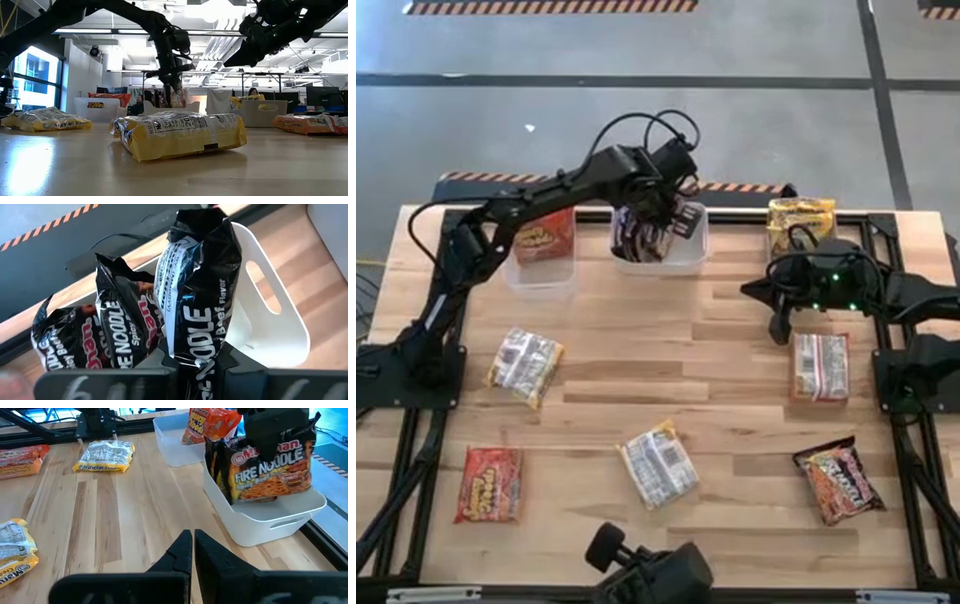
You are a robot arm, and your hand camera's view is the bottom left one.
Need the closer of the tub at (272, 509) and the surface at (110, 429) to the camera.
The tub at (272, 509)
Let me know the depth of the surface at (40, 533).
31.9 cm
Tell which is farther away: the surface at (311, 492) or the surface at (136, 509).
The surface at (136, 509)
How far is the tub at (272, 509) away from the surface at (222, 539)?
12.9 cm
